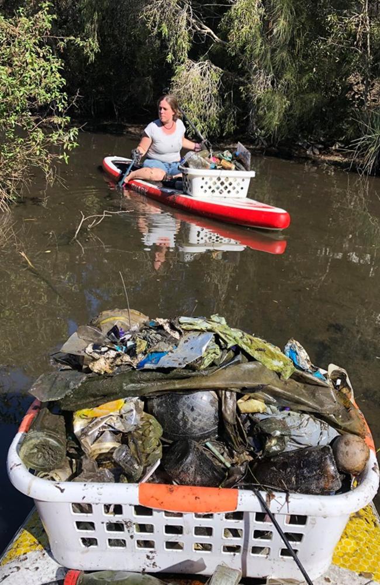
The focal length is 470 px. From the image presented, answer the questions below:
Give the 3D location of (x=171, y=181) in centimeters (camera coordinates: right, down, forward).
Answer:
(-31, -186, 793)

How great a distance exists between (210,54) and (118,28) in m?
3.37

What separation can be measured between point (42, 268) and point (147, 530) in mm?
3818

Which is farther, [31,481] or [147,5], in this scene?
[147,5]

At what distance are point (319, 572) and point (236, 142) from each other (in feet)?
42.2

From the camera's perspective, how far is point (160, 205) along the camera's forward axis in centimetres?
777

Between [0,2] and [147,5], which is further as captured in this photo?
[0,2]

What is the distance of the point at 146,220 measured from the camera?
7.05 meters

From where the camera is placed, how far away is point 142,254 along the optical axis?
577 cm

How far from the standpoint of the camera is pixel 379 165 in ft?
35.4

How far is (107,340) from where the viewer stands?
245cm

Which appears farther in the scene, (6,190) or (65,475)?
(6,190)

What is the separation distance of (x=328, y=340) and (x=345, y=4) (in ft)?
32.5

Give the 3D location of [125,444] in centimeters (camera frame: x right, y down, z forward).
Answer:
(-29, 68, 211)

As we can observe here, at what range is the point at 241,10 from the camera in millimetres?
10469

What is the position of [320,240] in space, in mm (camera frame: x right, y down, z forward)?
(1842, -733, 6688)

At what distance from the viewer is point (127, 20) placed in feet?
43.9

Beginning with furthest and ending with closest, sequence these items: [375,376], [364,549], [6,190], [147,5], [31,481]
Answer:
[147,5] → [6,190] → [375,376] → [364,549] → [31,481]

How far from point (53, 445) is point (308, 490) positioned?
107 cm

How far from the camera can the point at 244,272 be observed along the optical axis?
5492mm

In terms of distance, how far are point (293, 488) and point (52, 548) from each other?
3.39ft

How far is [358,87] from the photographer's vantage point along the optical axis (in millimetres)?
12352

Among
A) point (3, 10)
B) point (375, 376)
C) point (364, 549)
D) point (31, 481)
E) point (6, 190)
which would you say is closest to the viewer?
point (31, 481)
